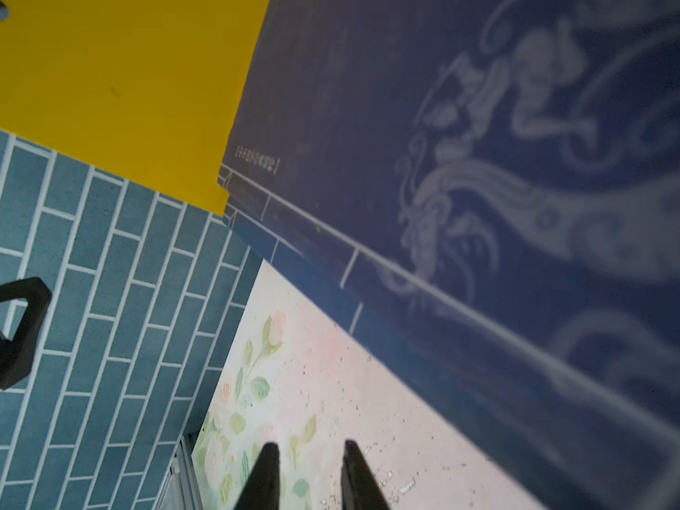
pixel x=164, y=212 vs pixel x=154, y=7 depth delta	320 millimeters
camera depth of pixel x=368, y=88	72 millimeters
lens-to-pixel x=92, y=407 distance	444 millimeters
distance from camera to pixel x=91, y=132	119 millimeters
